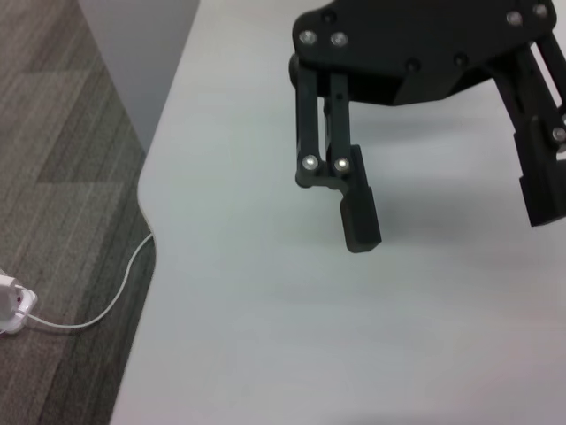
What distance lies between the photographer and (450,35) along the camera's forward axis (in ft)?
0.600

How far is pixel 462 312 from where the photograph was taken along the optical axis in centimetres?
23.7

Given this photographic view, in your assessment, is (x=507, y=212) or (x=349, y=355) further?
(x=507, y=212)

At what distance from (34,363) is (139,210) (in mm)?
428

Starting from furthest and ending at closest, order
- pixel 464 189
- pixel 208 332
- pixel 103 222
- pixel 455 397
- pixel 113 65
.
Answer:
pixel 103 222 > pixel 113 65 > pixel 464 189 > pixel 208 332 > pixel 455 397

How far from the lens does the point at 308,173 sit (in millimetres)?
176

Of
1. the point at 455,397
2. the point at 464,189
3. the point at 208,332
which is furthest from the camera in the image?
the point at 464,189

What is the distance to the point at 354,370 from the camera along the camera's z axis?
0.740 feet

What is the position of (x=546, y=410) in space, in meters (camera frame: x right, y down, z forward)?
(0.099, 0.076, 0.208)

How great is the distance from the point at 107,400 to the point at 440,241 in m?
0.963

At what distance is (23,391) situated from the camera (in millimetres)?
1081

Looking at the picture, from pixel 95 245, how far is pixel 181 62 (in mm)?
1021

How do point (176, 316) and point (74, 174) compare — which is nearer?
point (176, 316)

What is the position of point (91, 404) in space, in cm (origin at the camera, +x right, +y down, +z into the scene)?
(-38.4, 36.9, 105.1)

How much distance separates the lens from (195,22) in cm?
41.1

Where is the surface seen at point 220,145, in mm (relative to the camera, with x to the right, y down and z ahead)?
(-41, -41, 321)

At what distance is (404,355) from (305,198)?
99 mm

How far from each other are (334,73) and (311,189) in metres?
0.112

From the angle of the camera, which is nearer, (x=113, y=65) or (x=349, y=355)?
(x=349, y=355)

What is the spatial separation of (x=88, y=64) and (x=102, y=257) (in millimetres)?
825

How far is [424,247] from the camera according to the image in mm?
261

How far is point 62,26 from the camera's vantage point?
1982mm

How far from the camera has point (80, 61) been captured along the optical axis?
181.2 centimetres
